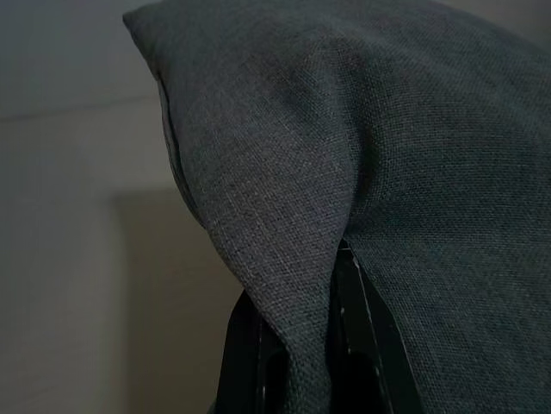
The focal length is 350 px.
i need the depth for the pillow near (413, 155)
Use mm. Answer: about 100 millimeters
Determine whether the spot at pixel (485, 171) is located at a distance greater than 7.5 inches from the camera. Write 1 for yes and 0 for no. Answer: 0
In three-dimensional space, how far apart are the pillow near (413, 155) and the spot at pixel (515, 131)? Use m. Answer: about 0.034 meters
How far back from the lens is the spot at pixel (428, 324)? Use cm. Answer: about 8.9 centimeters
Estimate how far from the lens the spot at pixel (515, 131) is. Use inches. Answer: about 4.2 inches
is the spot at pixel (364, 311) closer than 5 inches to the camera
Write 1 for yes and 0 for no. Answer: 1
